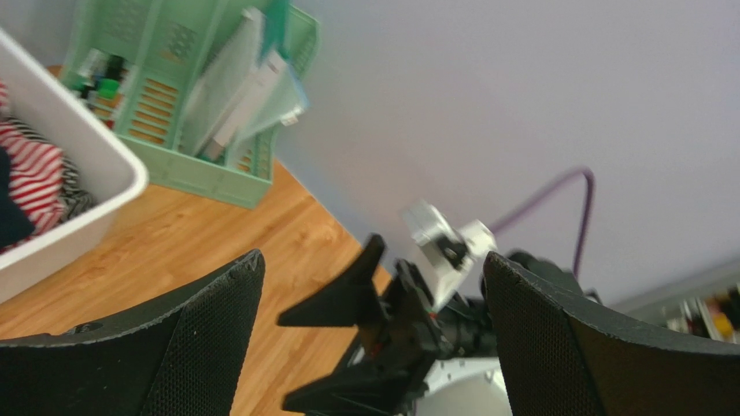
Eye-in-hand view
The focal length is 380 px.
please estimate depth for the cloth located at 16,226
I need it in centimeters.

36.6 centimeters

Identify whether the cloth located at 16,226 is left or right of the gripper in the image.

Left

